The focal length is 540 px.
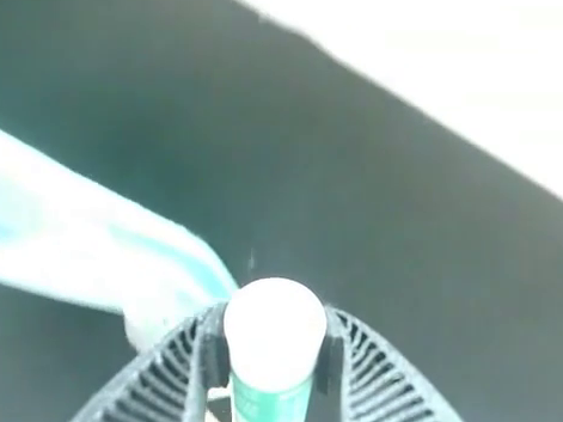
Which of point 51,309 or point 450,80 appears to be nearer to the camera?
point 51,309

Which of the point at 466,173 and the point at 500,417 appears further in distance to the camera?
the point at 466,173

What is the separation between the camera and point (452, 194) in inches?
17.16

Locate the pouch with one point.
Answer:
(51,258)

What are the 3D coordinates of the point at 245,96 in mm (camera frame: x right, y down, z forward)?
(-30, -97, 466)

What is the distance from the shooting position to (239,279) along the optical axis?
14.99 inches

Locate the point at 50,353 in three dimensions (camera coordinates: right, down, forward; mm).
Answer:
(-146, 90, 345)

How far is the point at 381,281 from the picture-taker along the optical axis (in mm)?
391

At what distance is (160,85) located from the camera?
463 mm

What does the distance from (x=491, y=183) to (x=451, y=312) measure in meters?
0.127

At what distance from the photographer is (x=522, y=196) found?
442 millimetres

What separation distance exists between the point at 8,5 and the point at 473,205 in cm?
43.3

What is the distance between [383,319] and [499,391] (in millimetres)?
91

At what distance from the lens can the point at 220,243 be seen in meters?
0.395

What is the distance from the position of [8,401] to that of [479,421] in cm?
29.7

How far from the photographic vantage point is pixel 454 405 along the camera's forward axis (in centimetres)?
34.8

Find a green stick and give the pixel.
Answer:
[267, 408]

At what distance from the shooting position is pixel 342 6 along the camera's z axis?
47.5 cm
